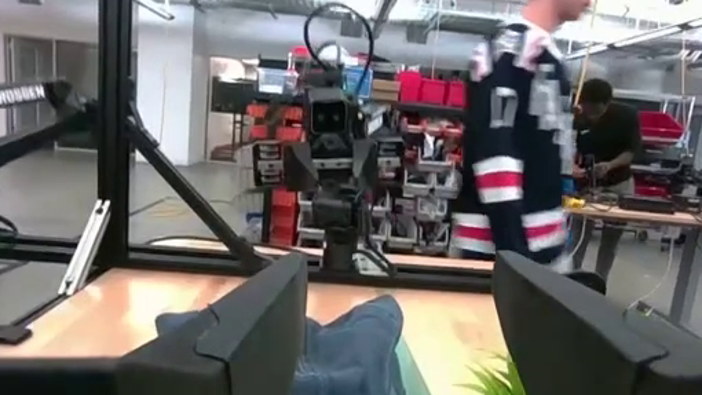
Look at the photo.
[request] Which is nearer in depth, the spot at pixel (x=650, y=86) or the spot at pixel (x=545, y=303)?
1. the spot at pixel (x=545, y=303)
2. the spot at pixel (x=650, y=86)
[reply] 1.
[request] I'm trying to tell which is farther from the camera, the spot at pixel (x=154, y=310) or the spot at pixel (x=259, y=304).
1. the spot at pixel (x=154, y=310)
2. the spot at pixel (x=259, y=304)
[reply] 1.
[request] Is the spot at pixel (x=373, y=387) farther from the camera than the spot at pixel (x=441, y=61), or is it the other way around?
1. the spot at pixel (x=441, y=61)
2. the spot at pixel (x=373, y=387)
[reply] 1.
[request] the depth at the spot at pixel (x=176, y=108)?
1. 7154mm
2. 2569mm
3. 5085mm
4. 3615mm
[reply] 3.
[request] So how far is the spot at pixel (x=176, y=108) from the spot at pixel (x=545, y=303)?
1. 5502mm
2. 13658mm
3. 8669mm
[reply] 1.
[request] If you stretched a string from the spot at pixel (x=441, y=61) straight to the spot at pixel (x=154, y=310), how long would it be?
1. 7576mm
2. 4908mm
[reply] 2.
